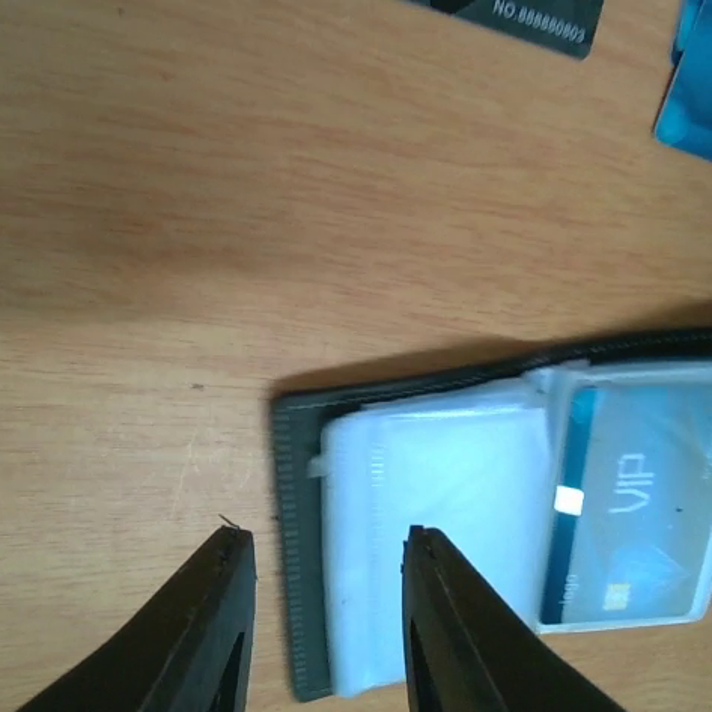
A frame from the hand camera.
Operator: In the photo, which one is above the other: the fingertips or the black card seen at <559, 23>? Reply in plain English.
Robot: In the photo, the black card seen at <559, 23> is above the fingertips.
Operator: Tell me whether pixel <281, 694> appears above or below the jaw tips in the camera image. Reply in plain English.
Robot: In the camera image, pixel <281, 694> is below the jaw tips.
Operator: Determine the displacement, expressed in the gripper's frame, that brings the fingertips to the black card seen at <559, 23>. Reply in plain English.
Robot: The TCP reaches the black card seen at <559, 23> after a tool-frame translation of 5.5 cm to the right, 8.2 cm up and 9.4 cm forward.
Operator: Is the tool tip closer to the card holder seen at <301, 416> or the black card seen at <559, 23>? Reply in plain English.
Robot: Between the card holder seen at <301, 416> and the black card seen at <559, 23>, the closer to the fingers is the card holder.
